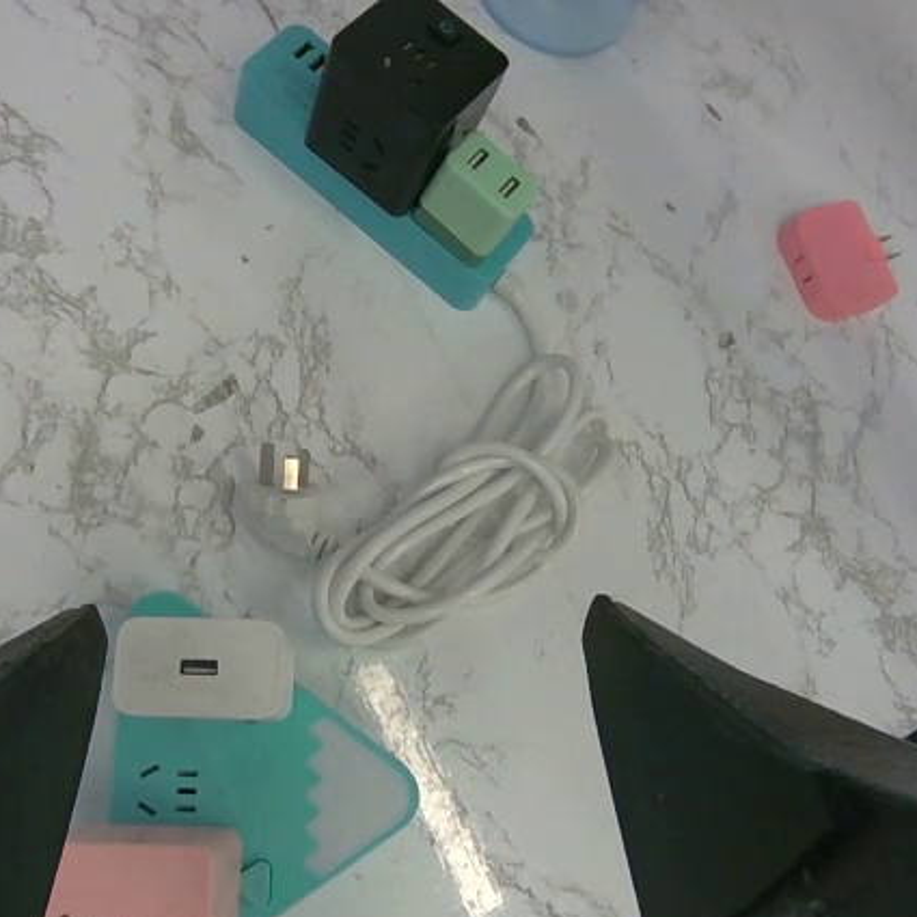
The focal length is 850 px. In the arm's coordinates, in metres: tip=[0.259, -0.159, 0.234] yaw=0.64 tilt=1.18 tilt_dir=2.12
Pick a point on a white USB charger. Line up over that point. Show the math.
White USB charger: at (203, 672)
Going straight down, the gripper lands at: (261, 693)
Error right in the image ≈ -0.019 m
Error up in the image ≈ 0.007 m
Image right, in the arm's axes = (cos(yaw), sin(yaw)) = (cos(0.64), sin(0.64)) = (0.802, 0.597)
Image up, in the arm's axes = (-sin(yaw), cos(yaw)) = (-0.597, 0.802)
Move = error right · image right + error up · image up = -0.019 · (0.802, 0.597) + 0.007 · (-0.597, 0.802) = (-0.019, -0.006) m
Goal = tip + move = (0.259, -0.159) + (-0.019, -0.006) = (0.240, -0.165) m
Distance to move = √((-0.019)² + (-0.006)²) = 0.01992 m
Lined up to begin with (within 0.02 m)? 0.01992 < 0.02, so yes
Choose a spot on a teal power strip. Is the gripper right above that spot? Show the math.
Teal power strip: at (320, 810)
Going straight down, the gripper lands at: (261, 693)
Error right in the image ≈ 0.029 m
Error up in the image ≈ -0.038 m
Image right, in the arm's axes = (cos(yaw), sin(yaw)) = (cos(0.64), sin(0.64)) = (0.802, 0.597)
Image up, in the arm's axes = (-sin(yaw), cos(yaw)) = (-0.597, 0.802)
Move = error right · image right + error up · image up = 0.029 · (0.802, 0.597) + (-0.038) · (-0.597, 0.802) = (0.046, -0.013) m
Goal = tip + move = (0.259, -0.159) + (0.046, -0.013) = (0.305, -0.172) m
Distance to move = √(0.046² + (-0.013)²) = 0.048 m
Lined up (within 0.02 m)? 0.048 ≥ 0.02, so no
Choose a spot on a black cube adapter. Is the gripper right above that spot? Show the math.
Black cube adapter: at (404, 74)
Going straight down, the gripper lands at: (261, 693)
Error right in the image ≈ 0.052 m
Error up in the image ≈ 0.248 m
Image right, in the arm's axes = (cos(yaw), sin(yaw)) = (cos(0.64), sin(0.64)) = (0.802, 0.597)
Image up, in the arm's axes = (-sin(yaw), cos(yaw)) = (-0.597, 0.802)
Move = error right · image right + error up · image up = 0.052 · (0.802, 0.597) + 0.248 · (-0.597, 0.802) = (-0.106, 0.230) m
Goal = tip + move = (0.259, -0.159) + (-0.106, 0.230) = (0.153, 0.071) m
Distance to move = √((-0.106)² + 0.230²) = 0.253 m
Lined up (within 0.02 m)? 0.253 ≥ 0.02, so no
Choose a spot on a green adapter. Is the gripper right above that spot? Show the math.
Green adapter: at (480, 193)
Going straight down, the gripper lands at: (261, 693)
Error right in the image ≈ 0.089 m
Error up in the image ≈ 0.212 m
Image right, in the arm's axes = (cos(yaw), sin(yaw)) = (cos(0.64), sin(0.64)) = (0.802, 0.597)
Image up, in the arm's axes = (-sin(yaw), cos(yaw)) = (-0.597, 0.802)
Move = error right · image right + error up · image up = 0.089 · (0.802, 0.597) + 0.212 · (-0.597, 0.802) = (-0.055, 0.223) m
Goal = tip + move = (0.259, -0.159) + (-0.055, 0.223) = (0.204, 0.064) m
Distance to move = √((-0.055)² + 0.223²) = 0.230 m
Lined up (within 0.02 m)? 0.230 ≥ 0.02, so no
